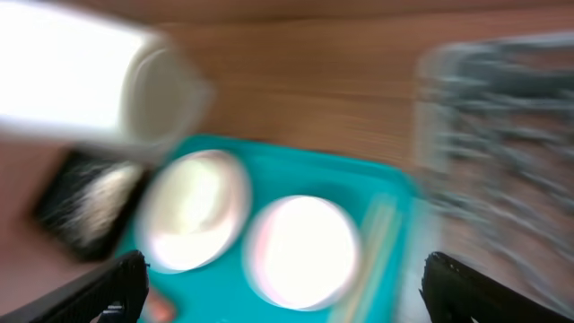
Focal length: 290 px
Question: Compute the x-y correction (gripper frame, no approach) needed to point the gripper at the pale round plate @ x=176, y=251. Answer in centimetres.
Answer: Left by 16.4 centimetres, down by 23.3 centimetres

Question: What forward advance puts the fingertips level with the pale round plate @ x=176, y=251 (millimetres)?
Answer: About 265 millimetres

